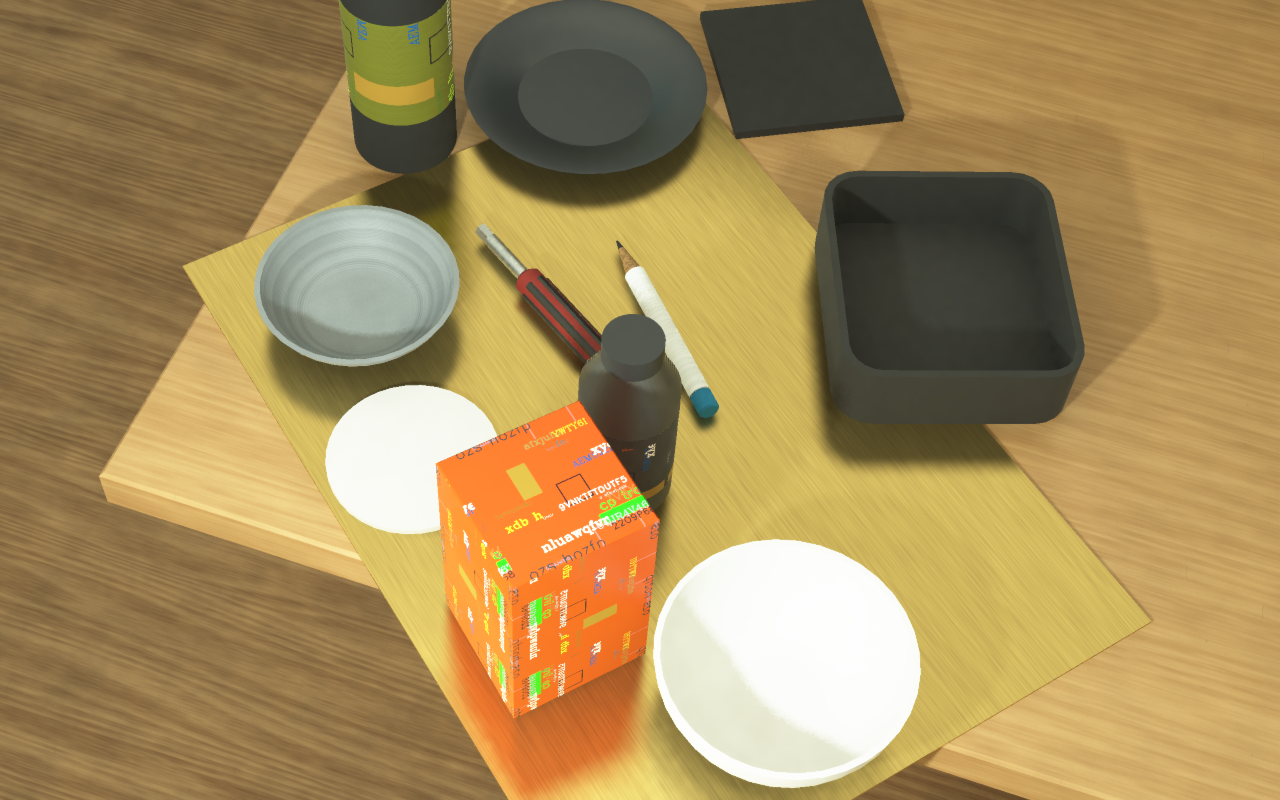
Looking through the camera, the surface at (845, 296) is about 1033mm away.
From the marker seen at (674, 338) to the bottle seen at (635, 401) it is 132mm.
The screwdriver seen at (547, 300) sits 1004mm from the camera.
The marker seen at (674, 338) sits 999mm from the camera.
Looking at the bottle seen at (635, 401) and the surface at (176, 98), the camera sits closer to the bottle seen at (635, 401).
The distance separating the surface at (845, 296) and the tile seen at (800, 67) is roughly 177mm.
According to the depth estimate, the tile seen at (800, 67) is 1133mm from the camera.
